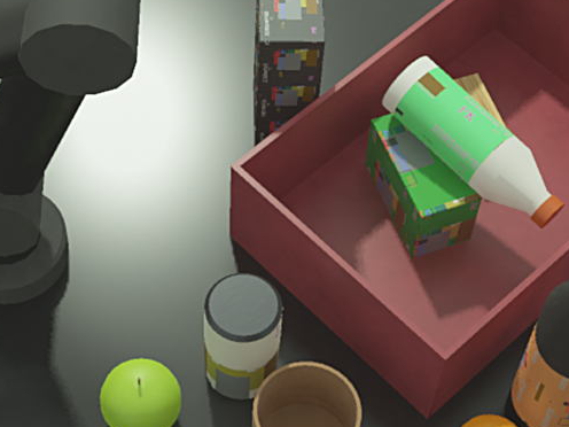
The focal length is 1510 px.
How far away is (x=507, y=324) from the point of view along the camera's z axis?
1.33m

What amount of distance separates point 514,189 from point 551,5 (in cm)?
23.8

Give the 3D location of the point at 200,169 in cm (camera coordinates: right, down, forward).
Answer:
(-8.3, -4.3, 148.3)

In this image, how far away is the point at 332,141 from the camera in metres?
1.47

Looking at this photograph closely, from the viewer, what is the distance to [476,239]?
1.45 m

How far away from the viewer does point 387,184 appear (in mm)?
1441

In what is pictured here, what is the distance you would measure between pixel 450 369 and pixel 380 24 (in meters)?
0.45

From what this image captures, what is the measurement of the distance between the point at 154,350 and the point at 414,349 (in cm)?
24.8

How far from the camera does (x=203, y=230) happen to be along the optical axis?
1.45 metres

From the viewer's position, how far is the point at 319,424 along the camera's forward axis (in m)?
1.34

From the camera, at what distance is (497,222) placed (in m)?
1.46

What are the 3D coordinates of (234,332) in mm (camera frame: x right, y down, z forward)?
(-41, 99, 1254)

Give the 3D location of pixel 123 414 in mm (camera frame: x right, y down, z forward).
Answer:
(-138, 172, 1284)

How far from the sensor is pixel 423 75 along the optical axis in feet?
4.52

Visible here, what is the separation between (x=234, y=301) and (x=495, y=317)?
0.722ft

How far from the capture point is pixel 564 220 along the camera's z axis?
4.809 ft
